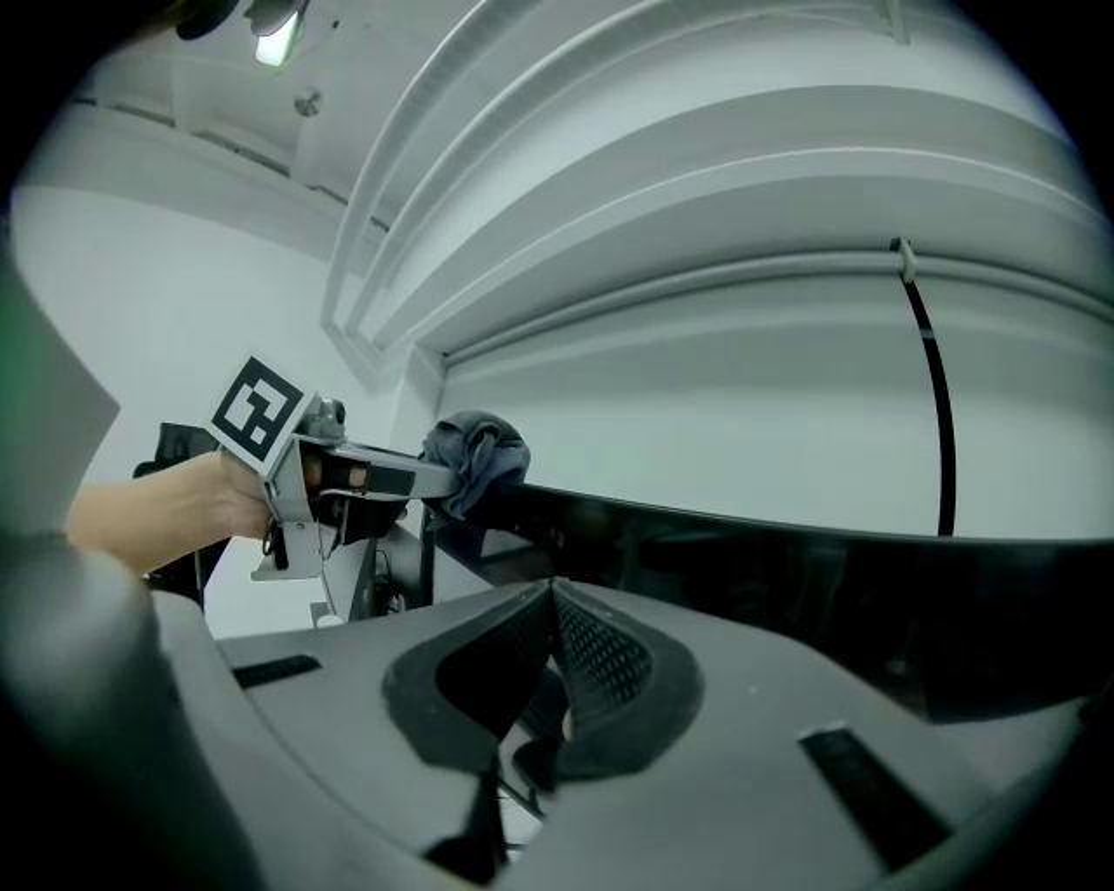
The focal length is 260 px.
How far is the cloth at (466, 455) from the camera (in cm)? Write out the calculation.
Actual size ≈ 7.6 cm
Edge pixels: (444, 420), (491, 493)
Size in the image = √((491 − 444)² + (493 − 420)²) = 87 px
Distance from the camera = focal length × actual size ÷ size in the image = 260 × 7.6 ÷ 87 = 22.7 cm
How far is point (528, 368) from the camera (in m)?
0.903
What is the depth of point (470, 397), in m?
1.120
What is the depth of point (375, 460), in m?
0.164
